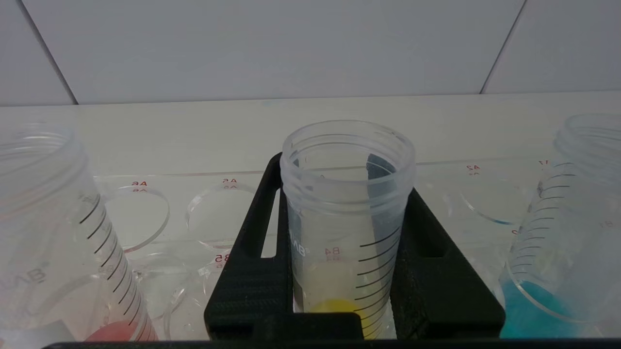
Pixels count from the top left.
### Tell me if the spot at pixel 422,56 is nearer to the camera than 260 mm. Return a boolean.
False

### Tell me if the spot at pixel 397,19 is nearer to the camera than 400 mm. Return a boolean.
True

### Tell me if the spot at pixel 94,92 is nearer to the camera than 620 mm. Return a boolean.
True

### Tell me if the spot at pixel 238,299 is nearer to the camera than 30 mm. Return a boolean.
False

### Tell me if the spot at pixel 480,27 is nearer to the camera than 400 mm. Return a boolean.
True

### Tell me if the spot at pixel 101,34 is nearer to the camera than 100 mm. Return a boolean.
False

